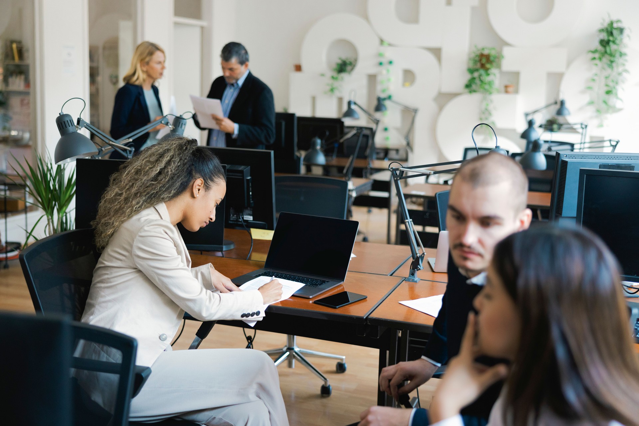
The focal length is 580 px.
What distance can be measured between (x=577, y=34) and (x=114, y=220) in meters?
6.77

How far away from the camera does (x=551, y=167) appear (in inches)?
174

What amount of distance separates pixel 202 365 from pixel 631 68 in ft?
22.5

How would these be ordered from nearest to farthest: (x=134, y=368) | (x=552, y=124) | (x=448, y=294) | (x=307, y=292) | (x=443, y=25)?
(x=134, y=368)
(x=448, y=294)
(x=307, y=292)
(x=552, y=124)
(x=443, y=25)

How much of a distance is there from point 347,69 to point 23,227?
14.8 ft

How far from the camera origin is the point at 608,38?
21.9ft

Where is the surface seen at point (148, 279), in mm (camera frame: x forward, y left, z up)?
(1704, 498, -194)

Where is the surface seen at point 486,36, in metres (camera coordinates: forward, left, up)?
(7.32, -2.09, 2.22)

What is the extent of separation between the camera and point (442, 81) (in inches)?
296

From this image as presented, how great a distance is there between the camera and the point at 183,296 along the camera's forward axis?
65.3 inches

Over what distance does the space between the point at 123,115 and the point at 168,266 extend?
8.59ft

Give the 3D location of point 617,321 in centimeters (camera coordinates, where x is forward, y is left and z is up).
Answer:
(80, -41, -15)

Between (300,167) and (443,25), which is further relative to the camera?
(443,25)

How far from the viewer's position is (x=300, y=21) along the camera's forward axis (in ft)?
26.7

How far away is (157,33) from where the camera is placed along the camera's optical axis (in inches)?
254

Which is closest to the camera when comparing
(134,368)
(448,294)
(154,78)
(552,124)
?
(134,368)

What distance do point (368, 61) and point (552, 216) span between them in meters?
5.88

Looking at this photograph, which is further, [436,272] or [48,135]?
[48,135]

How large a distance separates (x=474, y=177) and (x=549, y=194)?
3.57 meters

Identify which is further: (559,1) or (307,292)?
(559,1)

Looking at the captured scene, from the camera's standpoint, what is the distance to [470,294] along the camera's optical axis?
1360mm

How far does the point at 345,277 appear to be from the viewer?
7.27ft

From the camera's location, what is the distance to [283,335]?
3.51m
